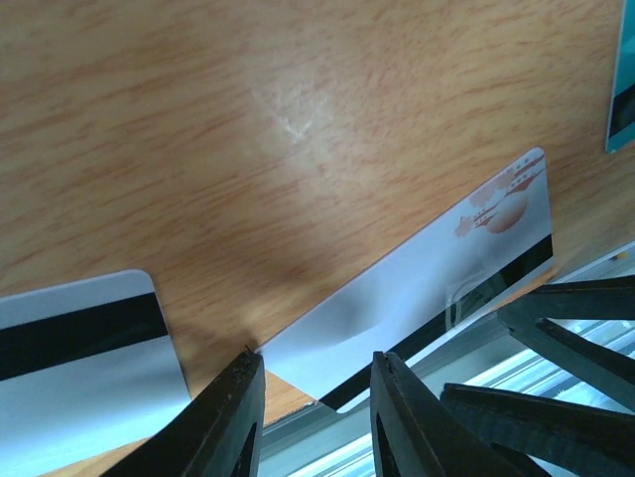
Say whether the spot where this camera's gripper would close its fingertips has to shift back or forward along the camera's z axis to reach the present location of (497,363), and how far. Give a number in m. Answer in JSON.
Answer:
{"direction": "forward", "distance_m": 0.064}

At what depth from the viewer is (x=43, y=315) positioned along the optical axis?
65 mm

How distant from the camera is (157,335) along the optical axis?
78 millimetres

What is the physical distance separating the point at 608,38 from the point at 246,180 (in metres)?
0.078

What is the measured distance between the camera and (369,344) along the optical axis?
0.112 meters

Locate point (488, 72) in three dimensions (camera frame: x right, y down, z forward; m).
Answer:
(0.032, -0.030, 0.071)

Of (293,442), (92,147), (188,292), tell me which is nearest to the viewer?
(92,147)

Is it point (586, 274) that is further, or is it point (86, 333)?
point (586, 274)

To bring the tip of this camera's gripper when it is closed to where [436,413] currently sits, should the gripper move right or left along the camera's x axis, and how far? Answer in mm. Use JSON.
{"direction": "right", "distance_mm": 20}

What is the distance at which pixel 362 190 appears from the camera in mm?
77

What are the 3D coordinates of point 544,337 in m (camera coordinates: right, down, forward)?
(0.084, 0.037, 0.141)

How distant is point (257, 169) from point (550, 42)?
6.0cm

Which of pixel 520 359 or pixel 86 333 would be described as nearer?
pixel 86 333

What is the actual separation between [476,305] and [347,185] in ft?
0.242

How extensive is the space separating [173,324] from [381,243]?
0.157 ft

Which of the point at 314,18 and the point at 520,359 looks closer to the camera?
the point at 314,18

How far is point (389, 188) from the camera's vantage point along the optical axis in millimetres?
79

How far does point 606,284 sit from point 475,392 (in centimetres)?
6.3

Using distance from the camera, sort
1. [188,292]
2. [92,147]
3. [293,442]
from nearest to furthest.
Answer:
[92,147]
[188,292]
[293,442]

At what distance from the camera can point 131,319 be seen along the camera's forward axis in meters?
0.073

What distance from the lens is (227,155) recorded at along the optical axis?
6.2 cm

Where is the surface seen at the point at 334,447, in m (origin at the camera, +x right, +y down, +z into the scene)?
(0.008, 0.081, 0.148)

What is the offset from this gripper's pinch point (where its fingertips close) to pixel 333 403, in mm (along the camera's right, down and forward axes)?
(6, 20, 29)

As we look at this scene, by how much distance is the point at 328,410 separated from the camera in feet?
0.513

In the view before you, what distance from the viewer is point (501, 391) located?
0.097 meters

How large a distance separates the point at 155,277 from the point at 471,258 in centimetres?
8.0

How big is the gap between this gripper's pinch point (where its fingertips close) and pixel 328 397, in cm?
3.0
